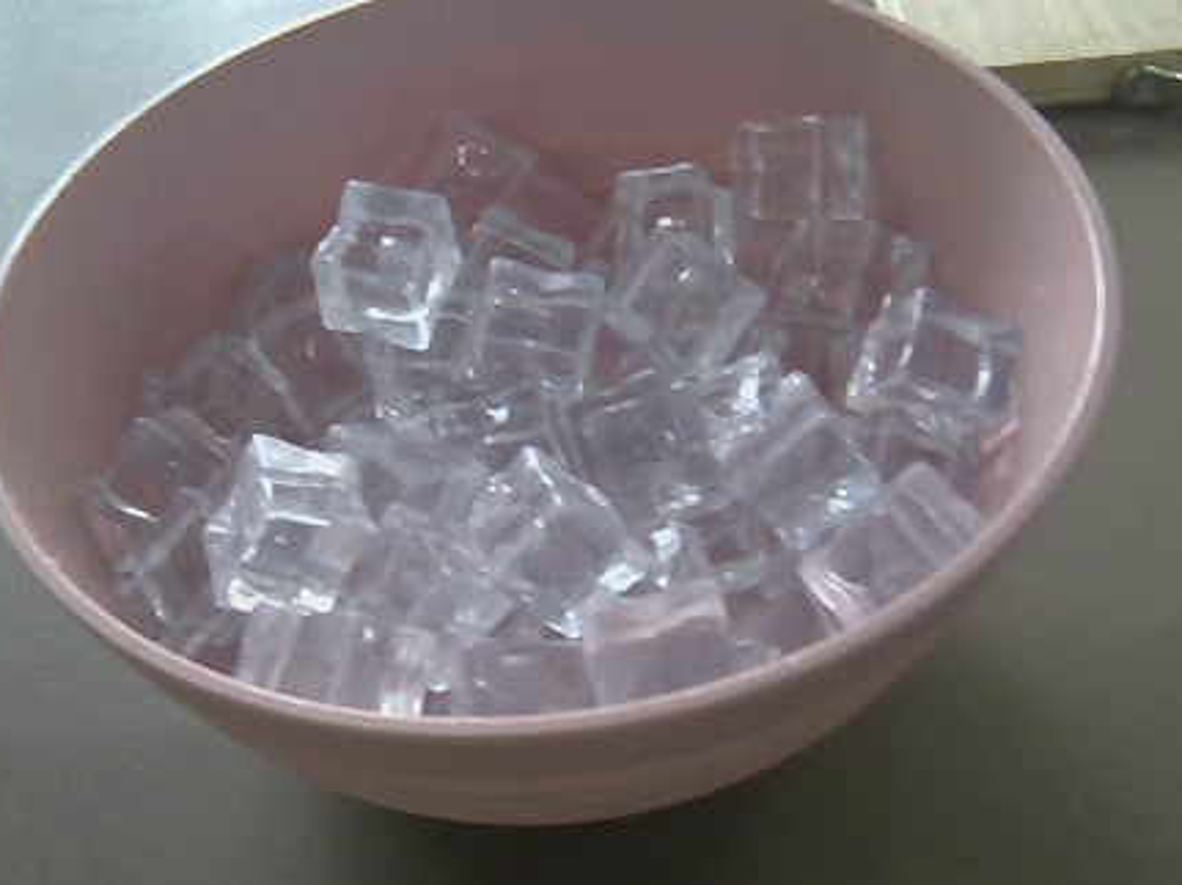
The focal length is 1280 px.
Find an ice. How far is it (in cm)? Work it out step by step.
Pixel: (388, 254)
Edge pixels: (320, 246), (451, 278)
Size in the image = √((451 - 320)² + (278 - 246)²) = 135 px
Actual size ≈ 2.8 cm
Distance from the camera = focal length × actual size / size in the image = 1280 × 2.8 / 135 = 26.5 cm
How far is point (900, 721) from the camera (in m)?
0.27
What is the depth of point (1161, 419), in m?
0.31
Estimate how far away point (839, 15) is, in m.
0.26
